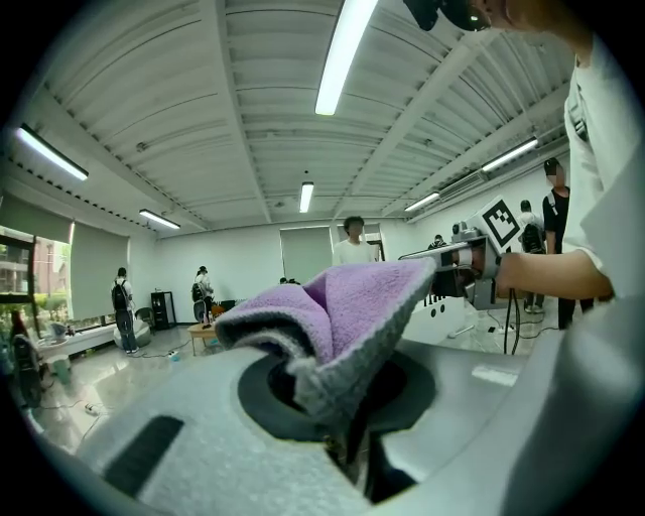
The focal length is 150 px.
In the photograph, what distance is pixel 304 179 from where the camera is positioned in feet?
9.00

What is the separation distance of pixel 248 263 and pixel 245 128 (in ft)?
11.46

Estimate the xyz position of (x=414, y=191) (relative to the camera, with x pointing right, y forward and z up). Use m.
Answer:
(2.306, 3.562, 1.661)

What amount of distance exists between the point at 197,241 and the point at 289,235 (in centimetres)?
283.7

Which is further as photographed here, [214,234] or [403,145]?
[214,234]

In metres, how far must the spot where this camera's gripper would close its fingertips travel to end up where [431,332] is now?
2.21

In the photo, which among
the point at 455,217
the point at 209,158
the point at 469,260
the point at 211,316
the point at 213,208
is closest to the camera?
the point at 469,260

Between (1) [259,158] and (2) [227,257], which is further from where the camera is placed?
(2) [227,257]

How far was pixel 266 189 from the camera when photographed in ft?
9.36

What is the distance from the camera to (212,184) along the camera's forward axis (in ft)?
7.32

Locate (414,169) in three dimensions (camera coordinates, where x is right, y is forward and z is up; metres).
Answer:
(1.813, 2.689, 1.770)

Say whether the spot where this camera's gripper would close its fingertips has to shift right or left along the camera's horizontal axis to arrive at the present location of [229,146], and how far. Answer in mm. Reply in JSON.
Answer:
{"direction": "left", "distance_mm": 1318}

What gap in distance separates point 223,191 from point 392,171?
341.0cm

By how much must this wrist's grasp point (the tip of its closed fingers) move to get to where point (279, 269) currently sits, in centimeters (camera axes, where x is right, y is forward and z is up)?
(-141.6, 422.6, -39.2)

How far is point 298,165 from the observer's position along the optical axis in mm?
2308

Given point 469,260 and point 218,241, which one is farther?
point 218,241

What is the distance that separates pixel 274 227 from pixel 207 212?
1.91 meters

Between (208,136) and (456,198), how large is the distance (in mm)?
5445

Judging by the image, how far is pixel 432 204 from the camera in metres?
4.10

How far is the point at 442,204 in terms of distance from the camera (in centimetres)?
380.3

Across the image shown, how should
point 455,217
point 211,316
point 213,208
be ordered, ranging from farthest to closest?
point 455,217, point 213,208, point 211,316

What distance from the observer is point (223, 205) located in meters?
3.01

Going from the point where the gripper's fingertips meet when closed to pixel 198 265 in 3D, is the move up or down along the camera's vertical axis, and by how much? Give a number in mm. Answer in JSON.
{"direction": "down", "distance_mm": 269}

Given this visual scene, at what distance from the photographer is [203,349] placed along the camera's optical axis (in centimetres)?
206.4

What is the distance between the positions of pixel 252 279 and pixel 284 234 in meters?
1.64

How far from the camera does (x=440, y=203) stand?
12.632 ft

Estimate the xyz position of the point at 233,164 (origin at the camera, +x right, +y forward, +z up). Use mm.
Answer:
(-1452, 1925, 1382)
